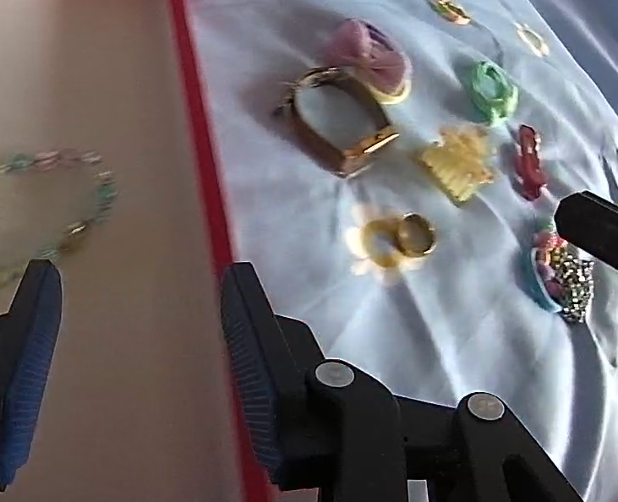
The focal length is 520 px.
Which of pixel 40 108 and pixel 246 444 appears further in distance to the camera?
pixel 40 108

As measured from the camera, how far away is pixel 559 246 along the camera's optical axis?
11.95 inches

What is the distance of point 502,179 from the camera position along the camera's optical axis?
0.314 metres

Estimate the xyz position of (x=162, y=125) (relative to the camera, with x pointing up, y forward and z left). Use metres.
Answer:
(0.054, 0.215, 0.063)

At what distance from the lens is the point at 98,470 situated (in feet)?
0.494

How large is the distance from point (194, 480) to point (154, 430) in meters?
0.023

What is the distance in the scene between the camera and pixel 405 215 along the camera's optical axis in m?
0.264

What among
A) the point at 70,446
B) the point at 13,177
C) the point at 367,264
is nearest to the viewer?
the point at 70,446

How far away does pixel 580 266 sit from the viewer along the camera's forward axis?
30.6 centimetres

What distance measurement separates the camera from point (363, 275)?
235 mm

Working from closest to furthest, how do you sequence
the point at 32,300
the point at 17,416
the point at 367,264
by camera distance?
the point at 17,416 → the point at 32,300 → the point at 367,264

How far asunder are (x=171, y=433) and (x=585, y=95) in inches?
17.13

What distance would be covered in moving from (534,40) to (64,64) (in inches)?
16.90

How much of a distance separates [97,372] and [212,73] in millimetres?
157

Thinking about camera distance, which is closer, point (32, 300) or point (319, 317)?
point (32, 300)

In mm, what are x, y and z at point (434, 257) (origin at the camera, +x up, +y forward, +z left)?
(-5, 260, -64)

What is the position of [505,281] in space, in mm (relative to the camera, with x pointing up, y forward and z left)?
(-21, 274, -109)

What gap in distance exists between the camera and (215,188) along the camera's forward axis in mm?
187

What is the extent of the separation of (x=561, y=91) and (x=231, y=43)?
11.63 inches

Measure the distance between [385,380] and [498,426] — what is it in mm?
135

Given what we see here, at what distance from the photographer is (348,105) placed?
28.0 cm

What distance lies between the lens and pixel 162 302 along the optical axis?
18.5cm

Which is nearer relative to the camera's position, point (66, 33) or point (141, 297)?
point (141, 297)
